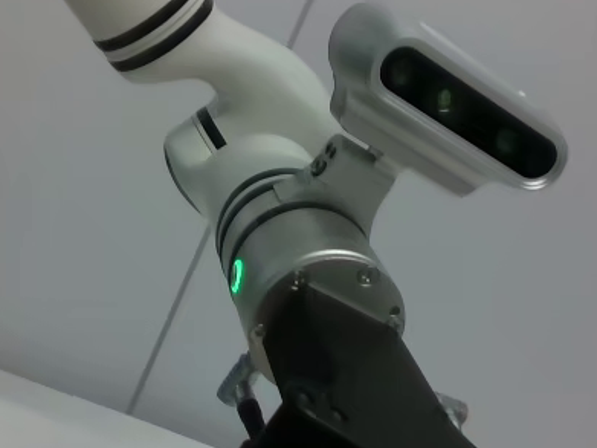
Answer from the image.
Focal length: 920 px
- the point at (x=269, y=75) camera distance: 17.1 in
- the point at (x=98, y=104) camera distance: 28.4 in
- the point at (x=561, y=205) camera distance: 31.2 in
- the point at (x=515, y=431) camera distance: 32.1 in
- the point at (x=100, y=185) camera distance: 28.9 in
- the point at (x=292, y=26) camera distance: 28.8 in
